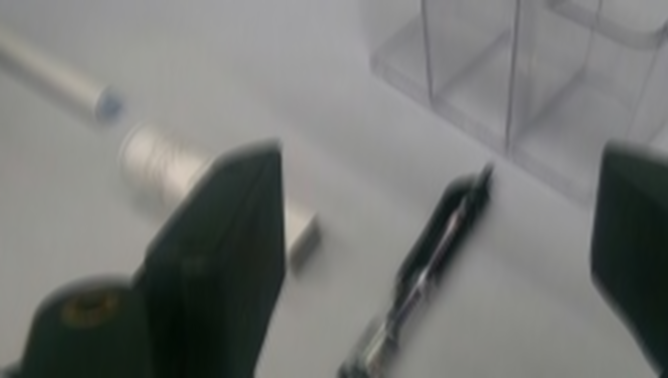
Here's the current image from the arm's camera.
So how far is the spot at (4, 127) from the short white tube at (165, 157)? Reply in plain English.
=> roughly 11.4 cm
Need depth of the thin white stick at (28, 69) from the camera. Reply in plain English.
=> Close to 31.1 cm.
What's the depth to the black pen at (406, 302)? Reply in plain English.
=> Close to 20.9 cm.
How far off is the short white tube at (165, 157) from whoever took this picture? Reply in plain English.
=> 24.0 cm.
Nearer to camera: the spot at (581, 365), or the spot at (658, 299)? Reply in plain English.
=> The spot at (658, 299) is closer.
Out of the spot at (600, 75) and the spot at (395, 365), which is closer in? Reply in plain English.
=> That would be the spot at (600, 75).
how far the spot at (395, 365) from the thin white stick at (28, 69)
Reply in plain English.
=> 23.9 cm or so.
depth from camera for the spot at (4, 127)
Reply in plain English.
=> Estimated at 30.1 cm.
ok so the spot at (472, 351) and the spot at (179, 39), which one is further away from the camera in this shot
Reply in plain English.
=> Farther: the spot at (179, 39)
